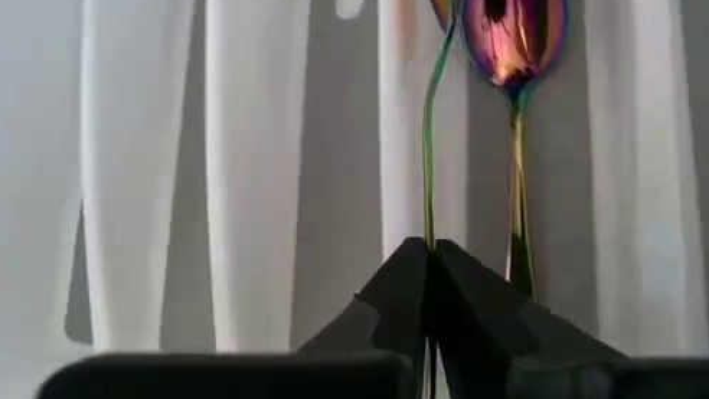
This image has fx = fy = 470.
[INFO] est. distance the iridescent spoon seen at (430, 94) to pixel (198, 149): 9.5 centimeters
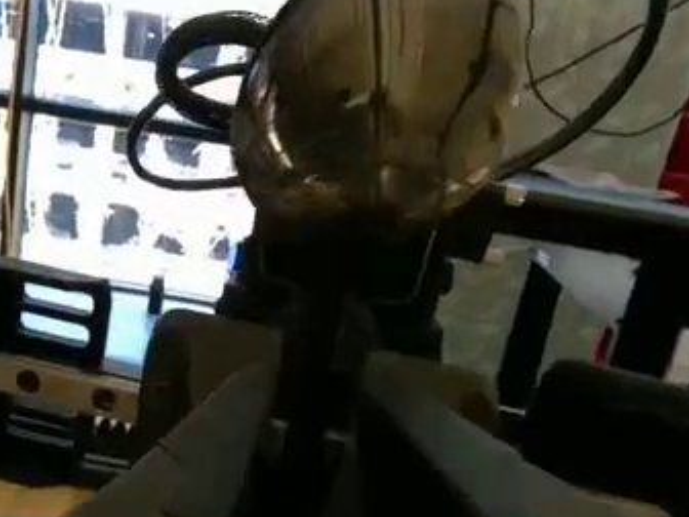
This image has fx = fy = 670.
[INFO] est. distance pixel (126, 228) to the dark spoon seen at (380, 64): 312.4 centimeters
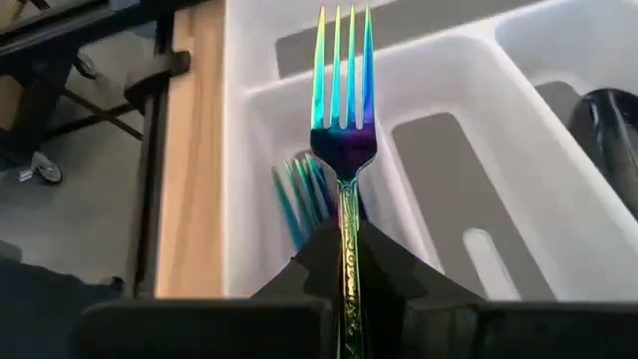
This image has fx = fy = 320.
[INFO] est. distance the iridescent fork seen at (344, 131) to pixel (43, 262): 135.4 centimeters
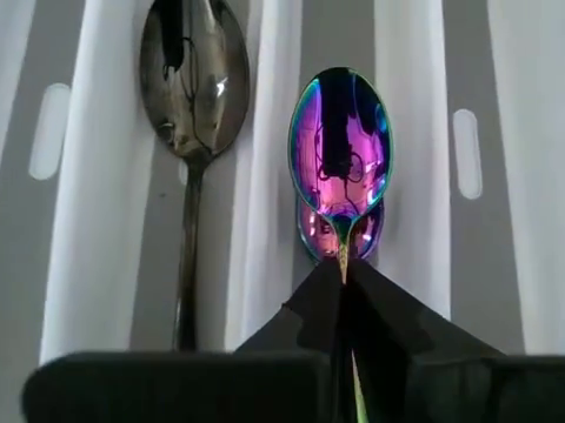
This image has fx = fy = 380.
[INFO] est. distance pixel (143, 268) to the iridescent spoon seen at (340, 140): 9.1 centimeters
